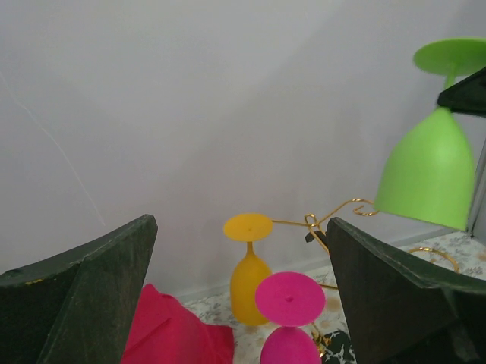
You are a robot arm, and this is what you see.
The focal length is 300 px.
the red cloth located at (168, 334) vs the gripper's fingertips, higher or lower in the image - Lower.
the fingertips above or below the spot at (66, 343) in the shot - Above.
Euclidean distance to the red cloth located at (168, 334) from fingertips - 41.9 cm.
